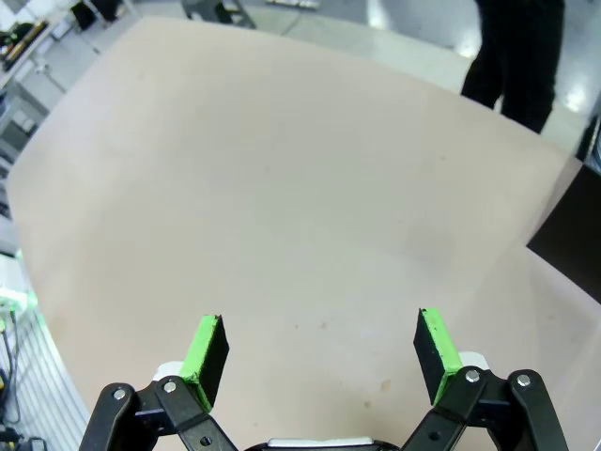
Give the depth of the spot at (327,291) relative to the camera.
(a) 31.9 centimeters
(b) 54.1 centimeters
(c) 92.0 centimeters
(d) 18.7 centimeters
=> a
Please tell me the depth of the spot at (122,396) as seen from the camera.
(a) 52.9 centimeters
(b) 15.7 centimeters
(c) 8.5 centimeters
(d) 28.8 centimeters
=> c
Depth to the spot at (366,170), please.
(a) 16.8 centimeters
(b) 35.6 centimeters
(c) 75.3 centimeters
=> b
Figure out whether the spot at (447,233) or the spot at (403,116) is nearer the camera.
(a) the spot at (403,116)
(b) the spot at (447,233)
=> b
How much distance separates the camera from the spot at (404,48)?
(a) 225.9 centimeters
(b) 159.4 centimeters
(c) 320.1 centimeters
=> b
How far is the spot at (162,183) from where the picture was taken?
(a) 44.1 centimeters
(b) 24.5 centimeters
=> a
